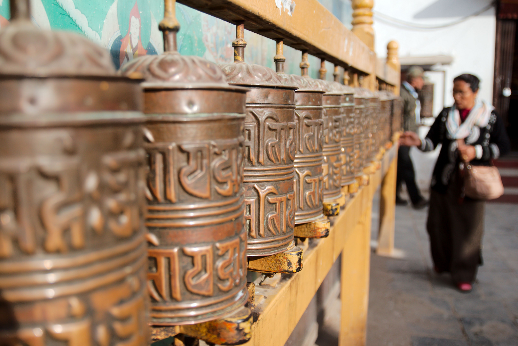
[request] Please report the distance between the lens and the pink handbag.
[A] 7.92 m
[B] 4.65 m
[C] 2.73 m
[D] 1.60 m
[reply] B
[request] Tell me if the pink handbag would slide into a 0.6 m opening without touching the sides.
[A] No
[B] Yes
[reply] B
